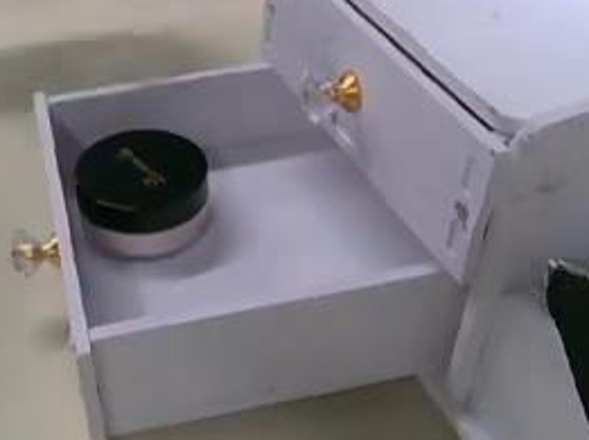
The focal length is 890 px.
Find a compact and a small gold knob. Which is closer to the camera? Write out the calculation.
Compact: pixel (141, 181), depth ≈ 34.2 cm
Small gold knob: pixel (341, 91), depth ≈ 30.0 cm
Depths: 30.0 < 34.2
Closer to the camera: small gold knob
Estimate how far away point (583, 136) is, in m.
0.23
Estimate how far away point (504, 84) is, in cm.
24.4
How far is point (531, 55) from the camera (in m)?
0.26
